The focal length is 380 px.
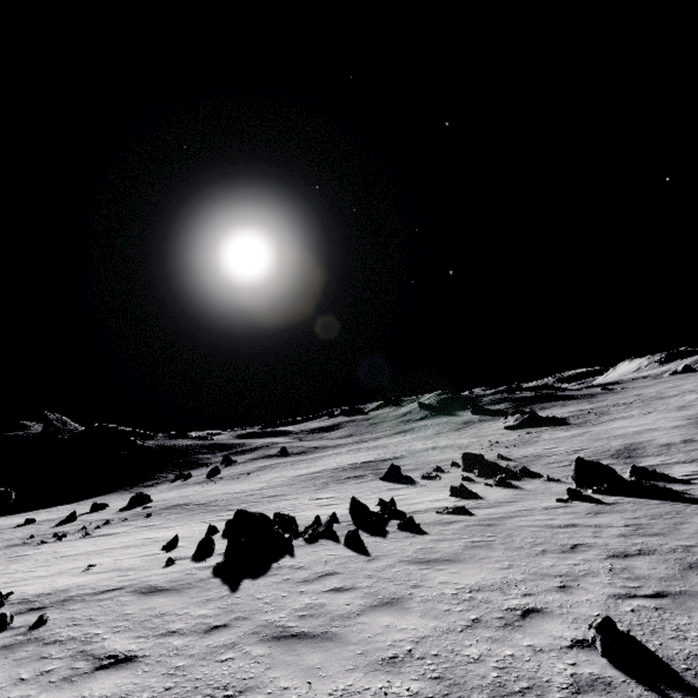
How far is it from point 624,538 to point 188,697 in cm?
987

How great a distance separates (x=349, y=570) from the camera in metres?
8.35

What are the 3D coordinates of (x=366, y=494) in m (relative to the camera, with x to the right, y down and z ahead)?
(1.02, 8.74, 22.17)

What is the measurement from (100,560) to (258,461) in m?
54.6

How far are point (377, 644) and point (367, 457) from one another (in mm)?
41793

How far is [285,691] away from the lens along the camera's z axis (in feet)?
13.7

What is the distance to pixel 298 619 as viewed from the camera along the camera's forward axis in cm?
600

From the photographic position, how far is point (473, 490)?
759 inches

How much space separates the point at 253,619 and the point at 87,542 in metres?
16.5

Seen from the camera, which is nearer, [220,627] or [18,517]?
[220,627]

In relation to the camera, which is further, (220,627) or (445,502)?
(445,502)

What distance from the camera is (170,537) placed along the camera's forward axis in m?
15.5

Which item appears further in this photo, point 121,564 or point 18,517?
point 18,517

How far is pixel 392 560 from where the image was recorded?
884cm

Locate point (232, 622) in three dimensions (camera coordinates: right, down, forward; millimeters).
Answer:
(-1881, 4438, 6055)

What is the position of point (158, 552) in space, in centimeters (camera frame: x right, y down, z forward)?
(-626, 676, 1231)

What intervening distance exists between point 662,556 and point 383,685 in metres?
7.10

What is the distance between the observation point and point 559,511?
12.9 m

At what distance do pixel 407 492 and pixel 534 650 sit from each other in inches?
669

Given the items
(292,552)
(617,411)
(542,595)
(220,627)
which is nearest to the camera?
(220,627)

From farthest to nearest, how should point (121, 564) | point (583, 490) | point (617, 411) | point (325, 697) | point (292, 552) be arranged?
point (617, 411)
point (583, 490)
point (121, 564)
point (292, 552)
point (325, 697)

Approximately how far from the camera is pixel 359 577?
7829 millimetres

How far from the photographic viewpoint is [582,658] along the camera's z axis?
14.7ft
